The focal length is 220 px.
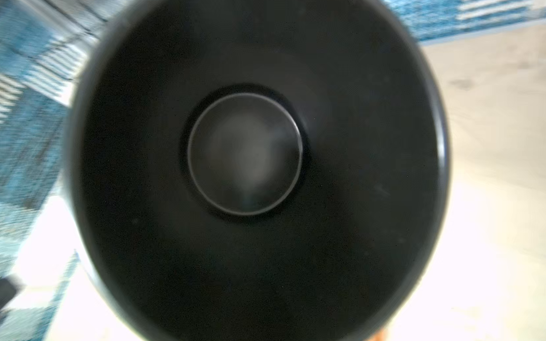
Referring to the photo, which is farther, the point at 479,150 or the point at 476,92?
the point at 476,92

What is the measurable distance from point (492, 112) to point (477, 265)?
163 mm

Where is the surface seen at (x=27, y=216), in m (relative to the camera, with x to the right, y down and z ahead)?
(-0.593, 0.103, 0.505)

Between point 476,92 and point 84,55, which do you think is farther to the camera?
point 84,55

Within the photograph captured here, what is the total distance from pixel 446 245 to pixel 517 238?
0.06 metres

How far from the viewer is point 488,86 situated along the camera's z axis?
0.915 ft

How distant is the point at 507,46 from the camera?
285 millimetres

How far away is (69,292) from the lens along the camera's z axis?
1.708 ft

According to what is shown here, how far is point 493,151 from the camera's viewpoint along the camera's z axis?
256 millimetres

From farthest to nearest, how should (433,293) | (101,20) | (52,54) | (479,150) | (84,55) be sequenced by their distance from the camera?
(84,55), (52,54), (101,20), (479,150), (433,293)

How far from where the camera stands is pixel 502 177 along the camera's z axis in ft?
0.80

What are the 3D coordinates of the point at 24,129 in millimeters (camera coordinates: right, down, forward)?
(-583, -90, 484)

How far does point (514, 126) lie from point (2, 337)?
1008 millimetres

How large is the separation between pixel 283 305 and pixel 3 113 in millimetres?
729

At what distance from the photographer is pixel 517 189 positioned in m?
0.24

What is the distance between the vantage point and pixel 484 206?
243 millimetres

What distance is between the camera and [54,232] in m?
0.55

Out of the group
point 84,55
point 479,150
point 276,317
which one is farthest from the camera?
point 84,55

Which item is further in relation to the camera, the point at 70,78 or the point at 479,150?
the point at 70,78

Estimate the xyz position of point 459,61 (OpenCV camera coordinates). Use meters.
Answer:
(0.242, -0.134, 0.303)

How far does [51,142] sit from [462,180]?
817 millimetres

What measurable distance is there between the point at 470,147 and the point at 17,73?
0.85 m

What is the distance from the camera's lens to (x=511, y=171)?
0.24m
